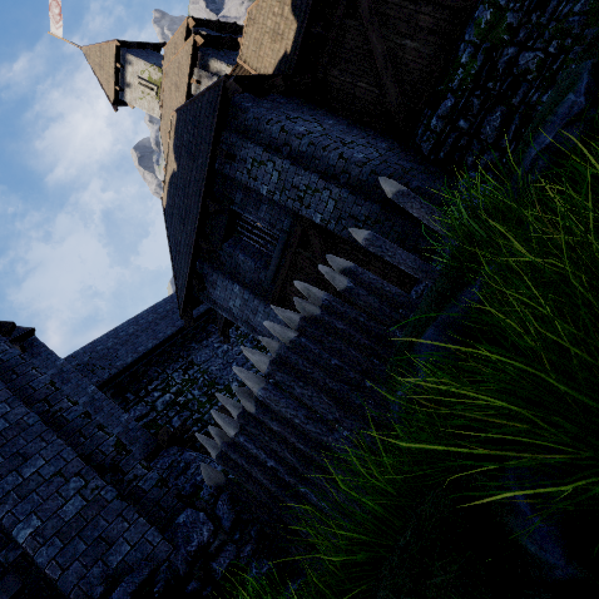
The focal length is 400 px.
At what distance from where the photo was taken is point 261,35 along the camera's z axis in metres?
11.9

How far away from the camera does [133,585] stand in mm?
4063

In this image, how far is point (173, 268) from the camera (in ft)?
42.3

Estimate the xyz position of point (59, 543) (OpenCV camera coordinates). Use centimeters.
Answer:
(-261, 265, 416)

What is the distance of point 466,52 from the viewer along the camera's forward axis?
878 cm

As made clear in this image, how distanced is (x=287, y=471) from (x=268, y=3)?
12482mm

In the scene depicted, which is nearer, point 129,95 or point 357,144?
point 357,144

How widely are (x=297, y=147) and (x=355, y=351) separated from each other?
5.42m

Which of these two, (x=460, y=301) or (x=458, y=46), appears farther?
(x=458, y=46)

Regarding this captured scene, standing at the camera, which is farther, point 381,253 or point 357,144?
point 357,144

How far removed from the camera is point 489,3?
8.28 metres

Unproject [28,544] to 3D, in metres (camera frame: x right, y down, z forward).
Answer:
(-2.91, 2.62, 4.07)

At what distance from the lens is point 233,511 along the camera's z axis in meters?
5.10

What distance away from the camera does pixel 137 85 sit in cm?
2461

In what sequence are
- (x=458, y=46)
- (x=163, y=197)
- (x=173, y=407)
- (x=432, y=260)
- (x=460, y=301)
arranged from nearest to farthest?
(x=460, y=301) < (x=432, y=260) < (x=458, y=46) < (x=163, y=197) < (x=173, y=407)

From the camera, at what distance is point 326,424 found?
4.87 meters

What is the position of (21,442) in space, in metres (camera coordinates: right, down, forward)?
(-3.50, 1.81, 4.75)

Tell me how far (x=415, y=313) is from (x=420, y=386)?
118 centimetres

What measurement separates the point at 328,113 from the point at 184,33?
1186 centimetres

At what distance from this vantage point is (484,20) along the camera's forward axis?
835 centimetres

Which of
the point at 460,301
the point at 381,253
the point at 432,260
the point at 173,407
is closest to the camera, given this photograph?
the point at 460,301

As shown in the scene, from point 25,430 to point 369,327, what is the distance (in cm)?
466

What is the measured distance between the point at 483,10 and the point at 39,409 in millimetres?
10814
